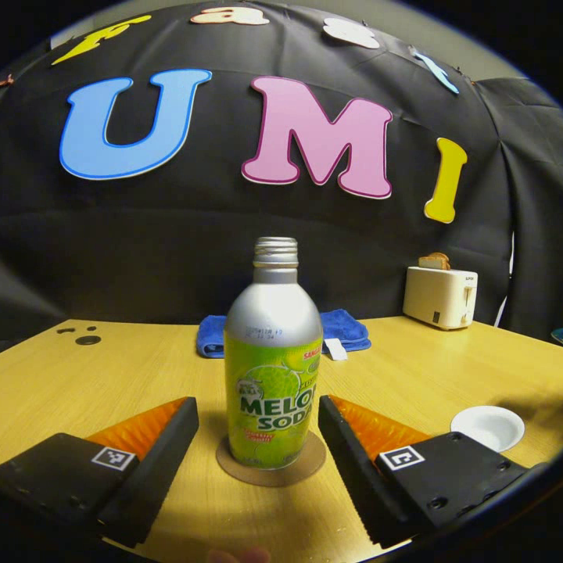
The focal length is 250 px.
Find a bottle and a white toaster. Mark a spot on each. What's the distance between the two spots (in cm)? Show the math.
Bottle: pixel (274, 335), depth ≈ 13.3 cm
White toaster: pixel (441, 290), depth ≈ 49.0 cm
Difference in the image plane ≈ 43.4 cm
Depth difference = 49.0 - 13.3 = 35.7 cm
Distance = sqrt(difference in the image plane^2 + depth difference^2) = sqrt(43.4^2 + 35.7^2) = 56.2 cm
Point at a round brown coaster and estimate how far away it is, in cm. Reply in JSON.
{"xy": [306, 467], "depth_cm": 15.4}
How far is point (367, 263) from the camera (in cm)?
54.8
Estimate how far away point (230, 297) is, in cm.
51.5
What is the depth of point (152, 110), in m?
0.34
